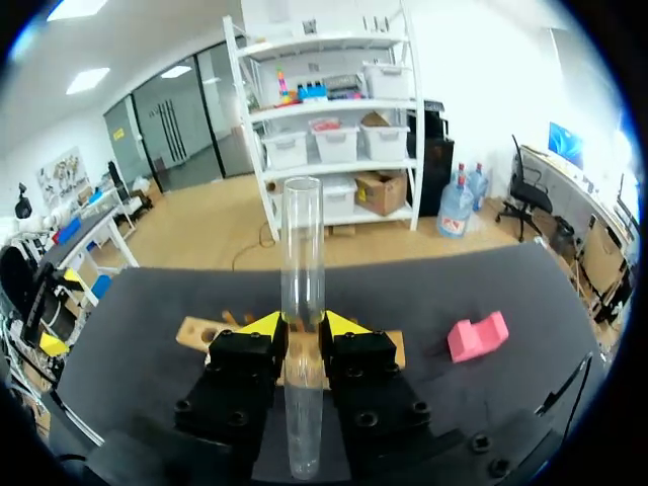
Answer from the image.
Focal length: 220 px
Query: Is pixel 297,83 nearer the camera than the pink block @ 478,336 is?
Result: No.
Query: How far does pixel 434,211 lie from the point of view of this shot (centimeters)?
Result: 166.7
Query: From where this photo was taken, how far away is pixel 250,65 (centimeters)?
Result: 122.3
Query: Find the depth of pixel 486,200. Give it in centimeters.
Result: 177.2
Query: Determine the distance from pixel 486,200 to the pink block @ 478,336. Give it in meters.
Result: 2.416
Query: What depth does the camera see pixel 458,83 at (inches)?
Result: 46.5
